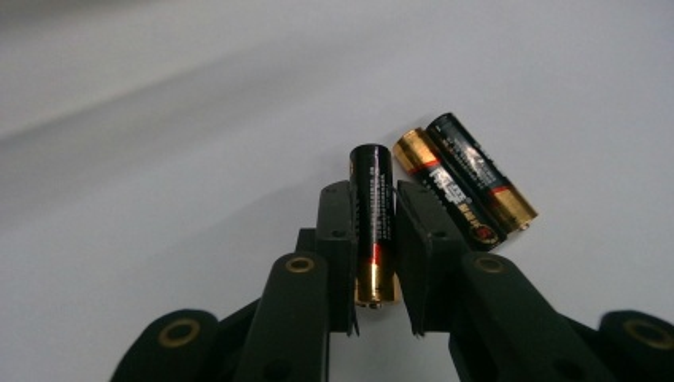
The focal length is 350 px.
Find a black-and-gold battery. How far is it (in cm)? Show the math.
Location: (371, 155)
Edge pixels: (370, 145), (376, 307)
Apparent size = √((376 - 370)² + (307 - 145)²) = 162 px
Actual size ≈ 4.4 cm
Depth = focal length · actual size / apparent size = 350 · 4.4 / 162 = 9.5 cm
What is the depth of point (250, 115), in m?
0.135
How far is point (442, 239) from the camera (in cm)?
7.0
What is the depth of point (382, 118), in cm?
14.1
